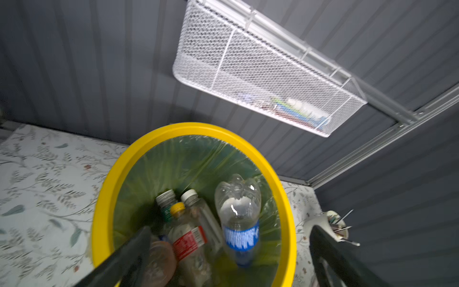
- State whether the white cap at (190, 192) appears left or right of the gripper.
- Left.
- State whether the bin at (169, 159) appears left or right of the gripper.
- Left.
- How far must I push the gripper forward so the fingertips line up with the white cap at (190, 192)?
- 243 mm.
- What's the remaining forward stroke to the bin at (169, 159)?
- 197 mm.
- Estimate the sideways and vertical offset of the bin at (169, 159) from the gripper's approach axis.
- 108 mm left; 72 mm down.
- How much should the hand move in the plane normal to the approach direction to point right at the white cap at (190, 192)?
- 92 mm left; 189 mm down.
